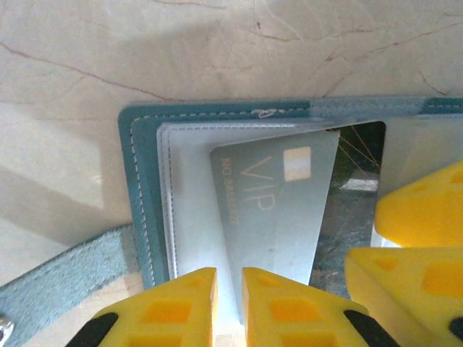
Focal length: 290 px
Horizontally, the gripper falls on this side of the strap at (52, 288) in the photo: right
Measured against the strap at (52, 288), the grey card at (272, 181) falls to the right in the image.
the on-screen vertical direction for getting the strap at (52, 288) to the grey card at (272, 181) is up
